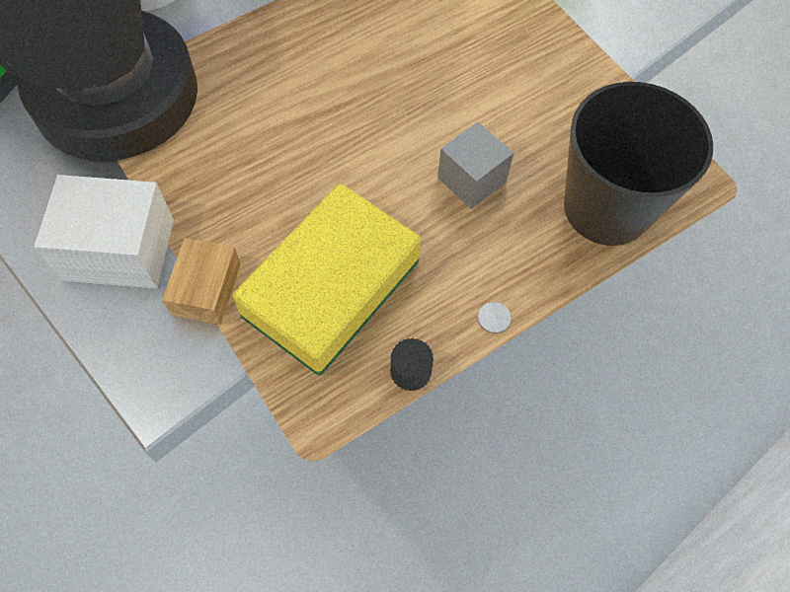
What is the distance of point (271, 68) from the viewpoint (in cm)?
61.4

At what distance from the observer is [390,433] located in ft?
3.752

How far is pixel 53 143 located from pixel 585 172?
1.243 ft

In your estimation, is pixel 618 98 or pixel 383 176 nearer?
pixel 618 98

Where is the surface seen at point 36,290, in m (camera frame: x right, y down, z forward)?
(-0.244, -0.004, 0.527)

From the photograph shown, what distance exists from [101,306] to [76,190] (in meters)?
0.078

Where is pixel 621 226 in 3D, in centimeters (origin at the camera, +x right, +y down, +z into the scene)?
(15.0, -4.6, 51.4)

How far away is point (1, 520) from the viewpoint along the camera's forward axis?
108.2 cm

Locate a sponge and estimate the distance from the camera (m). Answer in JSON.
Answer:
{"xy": [328, 278], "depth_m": 0.496}

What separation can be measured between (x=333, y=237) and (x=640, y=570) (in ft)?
2.592

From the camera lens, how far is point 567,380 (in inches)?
46.59

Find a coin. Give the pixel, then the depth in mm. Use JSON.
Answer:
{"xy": [494, 317], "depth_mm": 521}

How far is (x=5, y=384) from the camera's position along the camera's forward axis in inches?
45.99

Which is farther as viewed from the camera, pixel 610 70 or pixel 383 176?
pixel 610 70

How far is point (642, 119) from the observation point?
1.724 ft

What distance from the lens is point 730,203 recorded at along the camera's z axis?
4.350ft

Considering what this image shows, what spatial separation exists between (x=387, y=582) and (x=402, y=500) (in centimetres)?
11.1

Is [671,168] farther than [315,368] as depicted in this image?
Yes

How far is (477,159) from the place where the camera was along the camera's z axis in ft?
1.756
